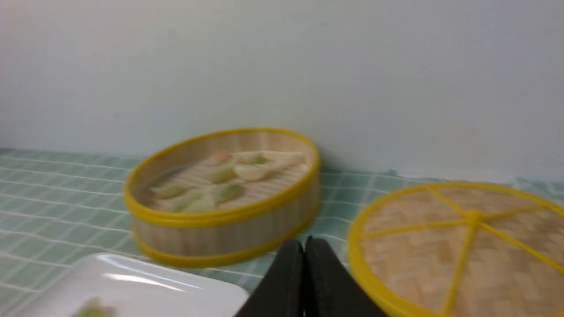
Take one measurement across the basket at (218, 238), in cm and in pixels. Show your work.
Actual span ~ 22.3 cm
Edge pixels: (131, 220), (318, 174)
Span in the image = sqrt((318 - 131)**2 + (220 - 174)**2) = 193 px
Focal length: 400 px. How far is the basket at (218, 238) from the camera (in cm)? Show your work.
Distance from the camera = focal length * actual span / span in the image = 400 * 22.3 / 193 = 46.2 cm
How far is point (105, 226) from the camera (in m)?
0.511
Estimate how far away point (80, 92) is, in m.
0.713
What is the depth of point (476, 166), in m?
0.558
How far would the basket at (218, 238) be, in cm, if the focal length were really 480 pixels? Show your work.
Distance from the camera = focal length * actual span / span in the image = 480 * 22.3 / 193 = 55.5 cm
